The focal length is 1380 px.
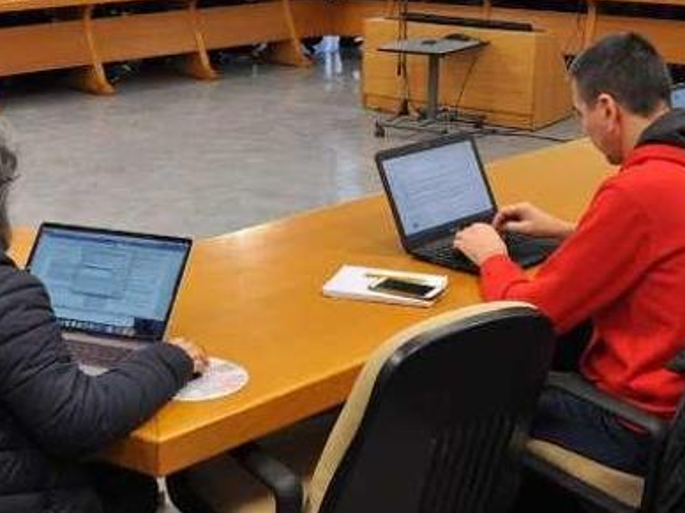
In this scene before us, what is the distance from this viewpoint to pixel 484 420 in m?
2.16

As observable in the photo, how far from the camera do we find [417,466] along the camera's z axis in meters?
2.09

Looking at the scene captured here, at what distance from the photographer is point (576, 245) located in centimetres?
246

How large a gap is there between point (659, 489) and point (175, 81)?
24.3 ft

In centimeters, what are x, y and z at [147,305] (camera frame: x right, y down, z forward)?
(-34, 9, 243)

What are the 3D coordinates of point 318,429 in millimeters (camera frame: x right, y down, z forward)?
(-46, 324, 2617)

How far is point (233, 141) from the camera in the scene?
7.38 metres

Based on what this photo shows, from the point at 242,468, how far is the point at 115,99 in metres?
6.68

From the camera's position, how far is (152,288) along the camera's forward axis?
2.42 m

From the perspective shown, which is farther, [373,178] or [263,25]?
[263,25]

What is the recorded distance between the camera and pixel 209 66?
9532 mm

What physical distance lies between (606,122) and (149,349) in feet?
3.40

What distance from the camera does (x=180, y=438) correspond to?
2078mm

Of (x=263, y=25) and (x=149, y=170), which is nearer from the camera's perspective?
(x=149, y=170)

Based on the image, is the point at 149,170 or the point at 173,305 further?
the point at 149,170

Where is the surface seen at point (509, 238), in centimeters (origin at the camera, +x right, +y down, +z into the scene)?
(37, -4, 314)

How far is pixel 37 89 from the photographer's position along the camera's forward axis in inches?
356

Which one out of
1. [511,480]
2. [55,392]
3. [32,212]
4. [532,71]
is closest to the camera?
[55,392]

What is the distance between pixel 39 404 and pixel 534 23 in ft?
25.1

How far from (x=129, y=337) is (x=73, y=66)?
21.9 feet

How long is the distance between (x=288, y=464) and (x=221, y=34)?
24.5 ft

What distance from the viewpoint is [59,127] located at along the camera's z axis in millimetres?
7779

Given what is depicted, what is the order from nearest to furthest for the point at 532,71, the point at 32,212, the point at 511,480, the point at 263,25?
1. the point at 511,480
2. the point at 32,212
3. the point at 532,71
4. the point at 263,25
